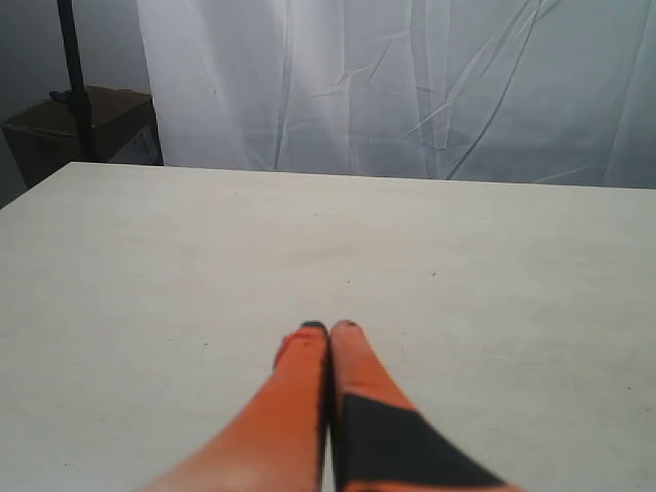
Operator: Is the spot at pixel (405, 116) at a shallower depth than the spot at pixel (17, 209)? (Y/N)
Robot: N
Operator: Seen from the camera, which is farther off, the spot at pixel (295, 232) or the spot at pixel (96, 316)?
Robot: The spot at pixel (295, 232)
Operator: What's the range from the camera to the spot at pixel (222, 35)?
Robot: 75.3 centimetres
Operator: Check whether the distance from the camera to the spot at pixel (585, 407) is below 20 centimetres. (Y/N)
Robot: N
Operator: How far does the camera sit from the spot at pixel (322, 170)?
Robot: 84.8 centimetres
